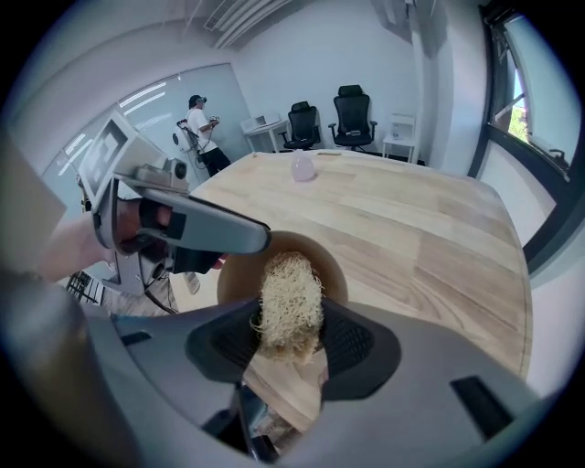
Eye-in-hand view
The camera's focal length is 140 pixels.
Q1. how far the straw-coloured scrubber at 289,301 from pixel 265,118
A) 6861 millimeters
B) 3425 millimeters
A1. B) 3425 millimeters

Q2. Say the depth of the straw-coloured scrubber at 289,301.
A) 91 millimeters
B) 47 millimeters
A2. A) 91 millimeters

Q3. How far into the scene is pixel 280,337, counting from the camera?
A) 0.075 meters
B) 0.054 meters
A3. A) 0.075 meters

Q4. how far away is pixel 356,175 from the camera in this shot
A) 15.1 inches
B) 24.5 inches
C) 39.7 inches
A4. A) 15.1 inches

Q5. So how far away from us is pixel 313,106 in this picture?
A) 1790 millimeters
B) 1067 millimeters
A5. A) 1790 millimeters

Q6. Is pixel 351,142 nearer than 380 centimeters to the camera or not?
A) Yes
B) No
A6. A) Yes

